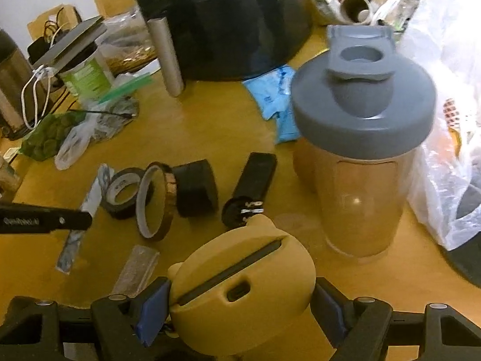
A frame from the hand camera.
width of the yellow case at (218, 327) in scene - 0.059m
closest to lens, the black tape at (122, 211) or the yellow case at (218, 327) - the yellow case
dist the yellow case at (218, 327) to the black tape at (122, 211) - 0.307m
